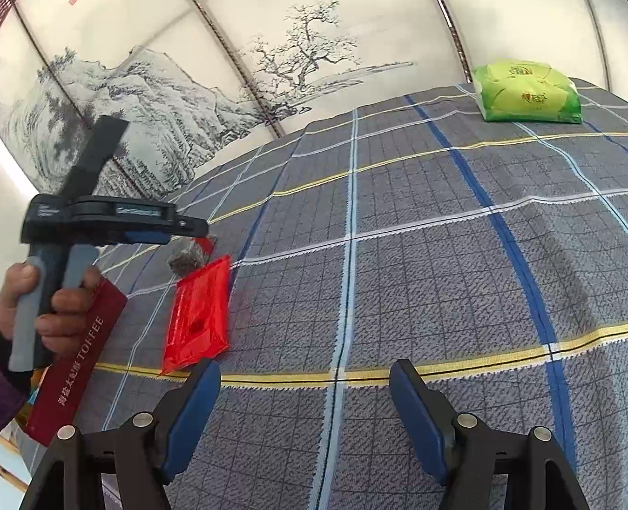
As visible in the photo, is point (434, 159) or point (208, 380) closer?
point (208, 380)

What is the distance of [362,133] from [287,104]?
346 millimetres

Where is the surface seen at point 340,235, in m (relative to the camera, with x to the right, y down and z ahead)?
(0.020, -0.015, 0.218)

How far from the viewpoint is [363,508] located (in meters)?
0.078

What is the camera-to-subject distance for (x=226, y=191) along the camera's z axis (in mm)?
442

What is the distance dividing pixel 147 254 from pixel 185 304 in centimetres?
25.7

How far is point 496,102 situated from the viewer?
24.2 centimetres

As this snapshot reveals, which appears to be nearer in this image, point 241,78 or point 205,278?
point 205,278

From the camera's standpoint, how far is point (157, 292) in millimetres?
291

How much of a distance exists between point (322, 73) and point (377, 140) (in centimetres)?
36.7

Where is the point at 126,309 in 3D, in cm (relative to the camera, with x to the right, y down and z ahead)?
(-24.0, 6.4, 30.5)

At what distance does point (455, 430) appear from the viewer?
0.062m

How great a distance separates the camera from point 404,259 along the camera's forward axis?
0.170 meters

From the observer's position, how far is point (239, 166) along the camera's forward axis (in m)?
0.530

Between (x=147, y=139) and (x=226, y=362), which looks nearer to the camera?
(x=226, y=362)

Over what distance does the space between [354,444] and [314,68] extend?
68.9 centimetres

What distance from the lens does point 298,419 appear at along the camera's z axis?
122mm

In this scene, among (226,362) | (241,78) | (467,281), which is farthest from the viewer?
(241,78)

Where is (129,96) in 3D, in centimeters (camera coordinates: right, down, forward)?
(-50.4, -46.7, 59.1)

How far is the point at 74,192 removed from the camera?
153 millimetres

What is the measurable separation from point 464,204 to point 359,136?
0.233 meters

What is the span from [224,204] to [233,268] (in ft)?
0.580

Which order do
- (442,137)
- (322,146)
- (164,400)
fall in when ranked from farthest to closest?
(322,146)
(442,137)
(164,400)
